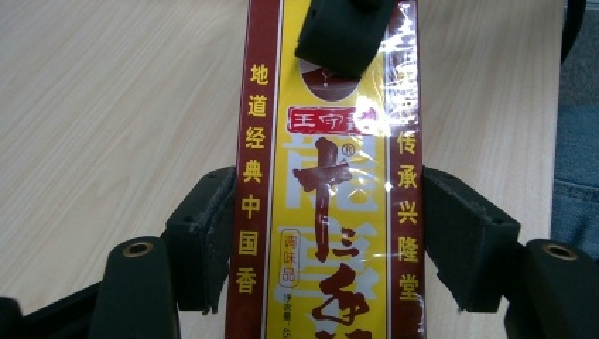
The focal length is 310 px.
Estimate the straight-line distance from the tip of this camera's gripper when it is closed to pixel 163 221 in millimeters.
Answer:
118

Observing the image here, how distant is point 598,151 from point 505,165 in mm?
153

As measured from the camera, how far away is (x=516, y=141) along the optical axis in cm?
16.6

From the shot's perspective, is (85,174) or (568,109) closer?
(85,174)

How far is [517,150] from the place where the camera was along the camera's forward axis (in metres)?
0.16

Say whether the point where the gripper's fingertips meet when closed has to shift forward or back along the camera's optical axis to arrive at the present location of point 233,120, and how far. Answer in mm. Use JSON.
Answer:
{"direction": "forward", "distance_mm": 96}

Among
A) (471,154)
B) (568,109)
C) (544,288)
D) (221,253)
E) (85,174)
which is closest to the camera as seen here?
(544,288)

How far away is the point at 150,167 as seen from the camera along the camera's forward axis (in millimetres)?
204

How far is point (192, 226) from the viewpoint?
0.06 meters

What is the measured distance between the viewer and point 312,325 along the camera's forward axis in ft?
0.26

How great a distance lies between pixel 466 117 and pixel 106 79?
0.28 meters

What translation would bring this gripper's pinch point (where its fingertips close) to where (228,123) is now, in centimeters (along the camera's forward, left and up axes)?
(9.6, 5.8, 3.9)

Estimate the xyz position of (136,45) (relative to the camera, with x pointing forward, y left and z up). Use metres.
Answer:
(0.270, 0.145, 0.110)

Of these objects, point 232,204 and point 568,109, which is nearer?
point 232,204

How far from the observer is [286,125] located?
0.09 metres

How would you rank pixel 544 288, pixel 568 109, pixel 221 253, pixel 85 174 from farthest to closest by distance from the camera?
pixel 568 109, pixel 85 174, pixel 221 253, pixel 544 288

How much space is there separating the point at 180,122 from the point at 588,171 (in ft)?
1.03

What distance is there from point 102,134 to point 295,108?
0.658 ft

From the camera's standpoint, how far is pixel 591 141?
9.74 inches

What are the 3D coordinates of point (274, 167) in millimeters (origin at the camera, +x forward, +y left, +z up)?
(86, 7, 1)

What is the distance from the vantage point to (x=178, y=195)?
0.19 m

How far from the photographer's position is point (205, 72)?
237 mm

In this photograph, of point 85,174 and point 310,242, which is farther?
point 85,174

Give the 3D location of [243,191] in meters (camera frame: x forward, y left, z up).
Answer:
(0.085, 0.016, -0.006)

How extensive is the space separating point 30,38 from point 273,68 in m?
0.36

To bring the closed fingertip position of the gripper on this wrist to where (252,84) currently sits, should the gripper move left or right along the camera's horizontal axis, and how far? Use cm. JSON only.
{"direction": "left", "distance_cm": 2.4}

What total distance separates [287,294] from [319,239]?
0.02 metres
